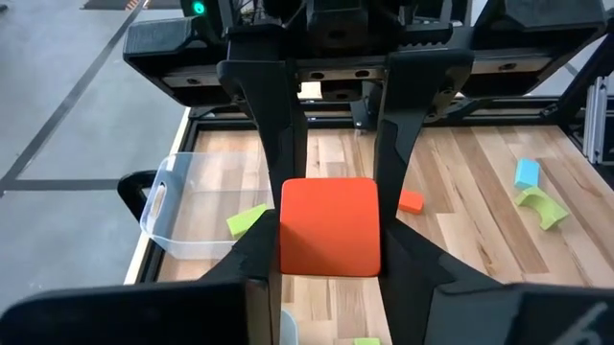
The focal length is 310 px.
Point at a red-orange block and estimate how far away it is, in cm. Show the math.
Location: (329, 231)
Edge pixels: (280, 227), (378, 227)
Size in the image = 378 − 280 = 98 px
Physical size ≈ 2.9 cm
Distance from the camera = focal length × physical size / size in the image = 310 × 2.9 / 98 = 9.2 cm
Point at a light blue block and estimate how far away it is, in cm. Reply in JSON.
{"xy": [528, 169], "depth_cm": 52.6}
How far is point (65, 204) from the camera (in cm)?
151.7
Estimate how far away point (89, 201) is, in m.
1.531
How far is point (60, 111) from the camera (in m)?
2.029
